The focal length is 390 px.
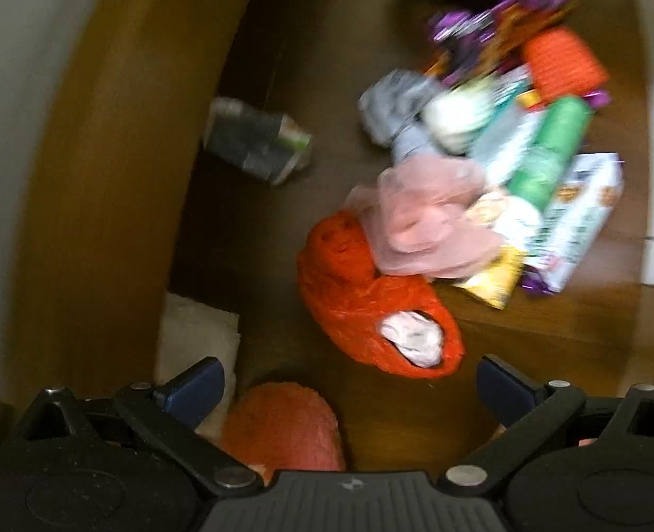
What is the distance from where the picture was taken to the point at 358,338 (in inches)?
13.59

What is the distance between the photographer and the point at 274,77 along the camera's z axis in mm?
390

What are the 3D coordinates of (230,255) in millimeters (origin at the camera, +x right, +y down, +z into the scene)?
(-100, -11, 398)

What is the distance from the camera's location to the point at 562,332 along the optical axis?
15.26 inches

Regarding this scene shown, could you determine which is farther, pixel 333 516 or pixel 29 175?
pixel 29 175

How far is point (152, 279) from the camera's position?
0.227 metres

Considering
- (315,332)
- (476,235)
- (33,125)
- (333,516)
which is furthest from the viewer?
(315,332)

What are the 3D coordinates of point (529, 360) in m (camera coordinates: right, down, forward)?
(0.223, 0.105, 0.389)

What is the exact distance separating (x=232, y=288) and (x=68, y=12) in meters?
0.316

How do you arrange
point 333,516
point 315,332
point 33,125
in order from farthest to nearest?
point 315,332 → point 33,125 → point 333,516

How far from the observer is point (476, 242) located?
316 millimetres

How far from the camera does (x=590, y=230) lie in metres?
0.333

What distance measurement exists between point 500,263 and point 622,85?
0.351m

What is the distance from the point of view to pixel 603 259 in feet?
1.260

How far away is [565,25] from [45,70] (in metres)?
0.571

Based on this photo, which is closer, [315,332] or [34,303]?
[34,303]

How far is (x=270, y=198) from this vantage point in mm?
395

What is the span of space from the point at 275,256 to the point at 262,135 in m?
0.120

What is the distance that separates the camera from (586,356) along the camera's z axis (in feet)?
1.273

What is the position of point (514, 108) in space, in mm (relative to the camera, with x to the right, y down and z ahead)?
(194, -166, 358)

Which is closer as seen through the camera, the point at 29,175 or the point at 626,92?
the point at 29,175

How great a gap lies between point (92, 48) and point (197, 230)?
279 mm

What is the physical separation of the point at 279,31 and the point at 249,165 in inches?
6.66
